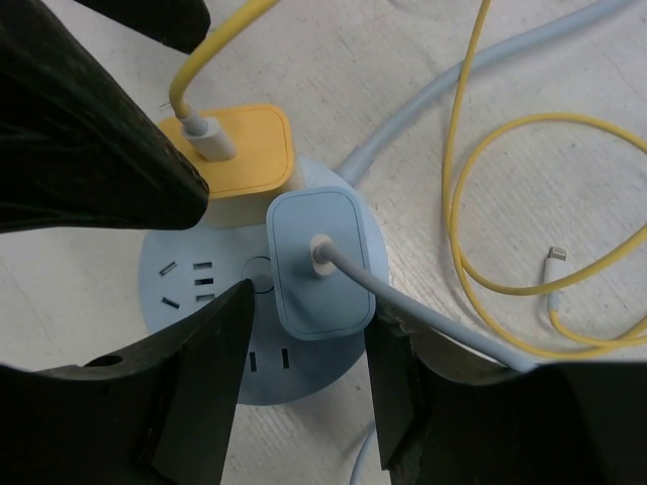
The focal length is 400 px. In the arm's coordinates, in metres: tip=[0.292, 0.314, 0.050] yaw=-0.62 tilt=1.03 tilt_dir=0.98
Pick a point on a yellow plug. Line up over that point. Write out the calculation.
Yellow plug: at (246, 182)
Where the gripper would land: (307, 292)
Offset right in the picture ≈ -0.014 m
Offset up in the picture ≈ 0.030 m
Picture right, in the arm's axes = (cos(yaw), sin(yaw)) = (cos(-0.62), sin(-0.62)) = (0.814, -0.581)
Picture up, in the arm's axes = (-sin(yaw), cos(yaw)) = (0.581, 0.814)
Move = offset right × picture right + offset up × picture up = -0.014 × (0.814, -0.581) + 0.030 × (0.581, 0.814) = (0.006, 0.033) m
New position = tip + move = (0.292, 0.314) + (0.006, 0.033) = (0.298, 0.347) m
Distance to move = √(0.006² + 0.033²) = 0.034 m
Already lined up (within 0.02 m)? 0.034 ≥ 0.02, so no
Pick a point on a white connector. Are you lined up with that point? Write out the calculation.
White connector: at (205, 133)
Where the gripper would land: (307, 292)
Offset right in the picture ≈ -0.022 m
Offset up in the picture ≈ 0.037 m
Picture right, in the arm's axes = (cos(yaw), sin(yaw)) = (cos(-0.62), sin(-0.62)) = (0.814, -0.581)
Picture up, in the arm's axes = (-sin(yaw), cos(yaw)) = (0.581, 0.814)
Move = offset right × picture right + offset up × picture up = -0.022 × (0.814, -0.581) + 0.037 × (0.581, 0.814) = (0.004, 0.043) m
New position = tip + move = (0.292, 0.314) + (0.004, 0.043) = (0.296, 0.357) m
Distance to move = √(0.004² + 0.043²) = 0.043 m
Lined up (within 0.02 m)? 0.043 ≥ 0.02, so no
